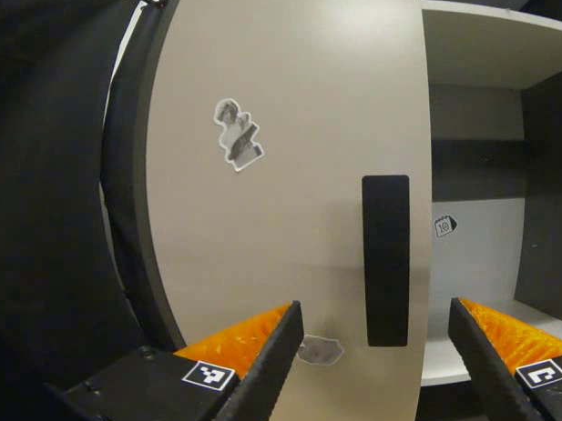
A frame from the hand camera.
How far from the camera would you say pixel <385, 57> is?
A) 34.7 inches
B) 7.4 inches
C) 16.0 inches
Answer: B
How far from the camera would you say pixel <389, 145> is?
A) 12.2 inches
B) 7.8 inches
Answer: B
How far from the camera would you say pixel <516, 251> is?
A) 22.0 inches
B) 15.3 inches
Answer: B
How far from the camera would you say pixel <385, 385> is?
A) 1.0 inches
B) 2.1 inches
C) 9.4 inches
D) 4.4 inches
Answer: C
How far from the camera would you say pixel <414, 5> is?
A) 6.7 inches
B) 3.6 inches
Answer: A
